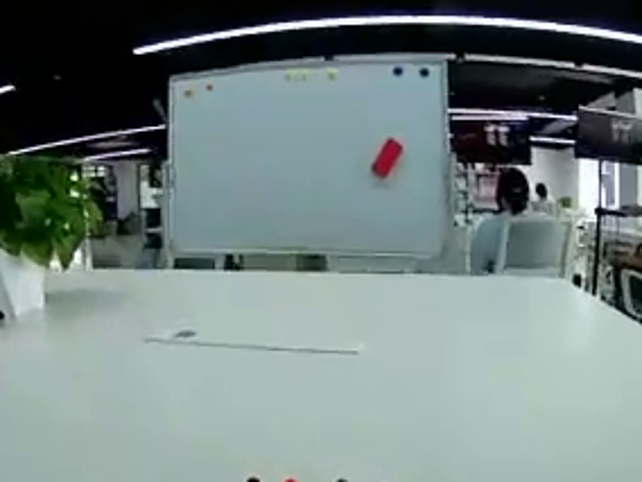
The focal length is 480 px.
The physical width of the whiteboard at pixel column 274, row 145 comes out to 0.60 m.
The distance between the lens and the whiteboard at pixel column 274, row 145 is 1.43 m.
